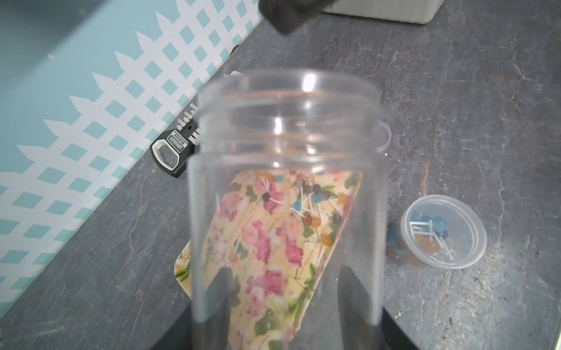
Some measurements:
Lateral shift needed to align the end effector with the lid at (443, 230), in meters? It's 0.13 m right.
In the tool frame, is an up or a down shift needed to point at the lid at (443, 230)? Move down.
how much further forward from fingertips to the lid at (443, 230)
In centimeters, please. The lid at (443, 230) is 6 cm ahead.
